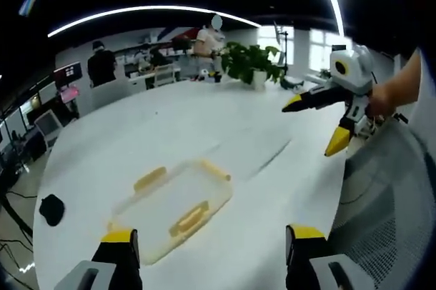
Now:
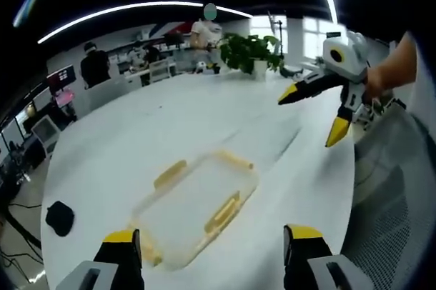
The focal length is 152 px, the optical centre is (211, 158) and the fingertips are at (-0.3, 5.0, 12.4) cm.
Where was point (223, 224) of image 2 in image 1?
[189, 231]
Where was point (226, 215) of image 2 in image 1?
[193, 223]
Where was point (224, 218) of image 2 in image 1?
[190, 225]
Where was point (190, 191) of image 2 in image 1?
[166, 196]
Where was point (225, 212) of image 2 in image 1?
[191, 220]
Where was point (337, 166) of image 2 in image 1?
[322, 182]
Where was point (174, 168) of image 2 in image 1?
[153, 173]
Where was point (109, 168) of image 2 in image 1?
[100, 168]
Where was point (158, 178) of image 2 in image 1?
[138, 182]
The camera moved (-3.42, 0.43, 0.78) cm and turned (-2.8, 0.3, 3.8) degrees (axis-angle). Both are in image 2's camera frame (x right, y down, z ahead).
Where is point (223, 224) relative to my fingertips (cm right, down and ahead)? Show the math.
Same point in image 1: (189, 231)
Lens distortion: small
With the camera's turn undone = (189, 231) rotated by (2.8, -0.3, -3.8) degrees = (193, 223)
Parallax in x = 193 − 223 = -30 px
Pixels from centre = 193 − 211 = -18 px
Depth = (focal length × move right − pixels from centre × move ahead) ÷ parallax = (152 × (-3.42) − (-18) × 0.78) ÷ (-30) = (-519.84 − (-14.04)) ÷ (-30) = -505.8 ÷ (-30) = 16.9 cm
Right of the camera ≈ 1.4 cm
Down from the camera ≈ 7.8 cm
From the fingertips = (right, down, depth) − fingertips = (1.4, 7.8, 16.9) − (-0.3, 5.0, 12.4) = (1.7, 2.8, 4.5) cm
If I closed now, would that point be between the fingertips? no
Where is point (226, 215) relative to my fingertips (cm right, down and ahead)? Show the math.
Same point in image 1: (193, 223)
Lens distortion: too large to triangulate
Depth by eye ≈ 16.1 cm
Right of the camera ≈ 1.7 cm
Down from the camera ≈ 6.3 cm
From the fingertips = (right, down, depth) − fingertips = (1.7, 6.3, 16.1) − (-0.3, 5.0, 12.4) = (2.0, 1.3, 3.7) cm
If I closed now, would that point be between the fingertips? no
